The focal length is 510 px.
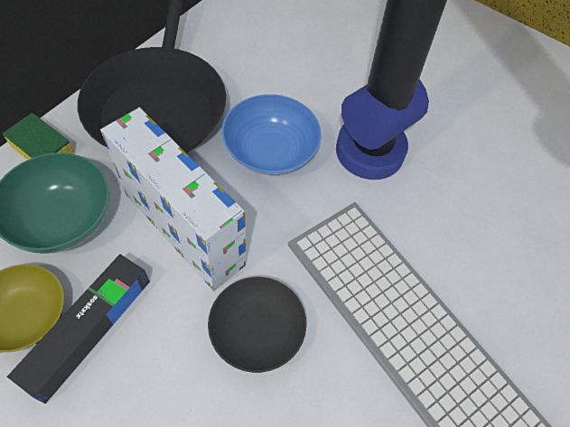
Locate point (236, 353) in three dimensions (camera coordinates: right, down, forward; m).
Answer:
(-0.064, 0.185, 0.668)

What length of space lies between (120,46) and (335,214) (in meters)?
0.778

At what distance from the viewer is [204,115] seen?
875 millimetres

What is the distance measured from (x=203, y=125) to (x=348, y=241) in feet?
1.053

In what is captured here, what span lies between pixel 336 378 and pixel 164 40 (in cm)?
64.3

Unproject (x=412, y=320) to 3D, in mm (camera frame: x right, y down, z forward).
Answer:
(176, 149, 696)

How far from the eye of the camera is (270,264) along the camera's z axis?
0.745 meters

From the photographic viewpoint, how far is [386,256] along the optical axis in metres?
0.744

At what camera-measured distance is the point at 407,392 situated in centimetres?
65.0

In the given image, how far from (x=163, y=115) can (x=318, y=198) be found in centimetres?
30.5

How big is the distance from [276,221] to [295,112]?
201 mm

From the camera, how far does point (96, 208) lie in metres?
0.763

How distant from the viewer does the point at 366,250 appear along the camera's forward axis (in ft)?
2.451

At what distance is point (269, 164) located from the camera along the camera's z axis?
830mm

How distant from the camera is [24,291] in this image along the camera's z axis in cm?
69.8

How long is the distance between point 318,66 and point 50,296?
610mm

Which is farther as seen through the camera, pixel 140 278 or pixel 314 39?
pixel 314 39

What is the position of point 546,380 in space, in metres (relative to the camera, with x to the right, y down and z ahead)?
(0.355, 0.227, 0.683)

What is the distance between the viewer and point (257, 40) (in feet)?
3.226
